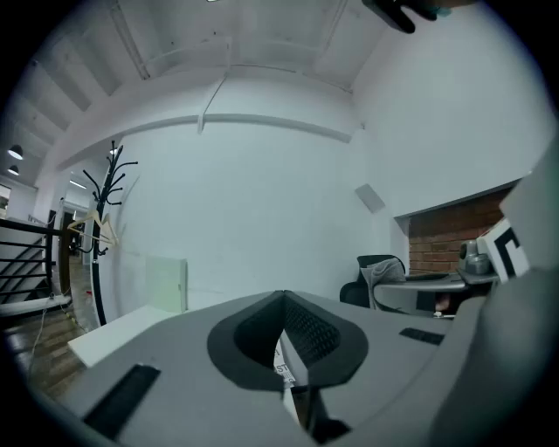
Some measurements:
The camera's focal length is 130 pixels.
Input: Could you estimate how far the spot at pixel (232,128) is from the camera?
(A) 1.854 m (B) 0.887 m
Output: B
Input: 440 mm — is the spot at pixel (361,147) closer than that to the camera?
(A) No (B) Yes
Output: A
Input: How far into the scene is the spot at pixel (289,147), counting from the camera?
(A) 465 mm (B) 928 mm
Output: B
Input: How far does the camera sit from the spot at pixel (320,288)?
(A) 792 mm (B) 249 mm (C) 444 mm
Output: A
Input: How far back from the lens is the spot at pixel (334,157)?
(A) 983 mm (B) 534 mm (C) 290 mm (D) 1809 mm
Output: A
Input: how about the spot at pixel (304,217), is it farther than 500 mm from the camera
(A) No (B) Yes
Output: B
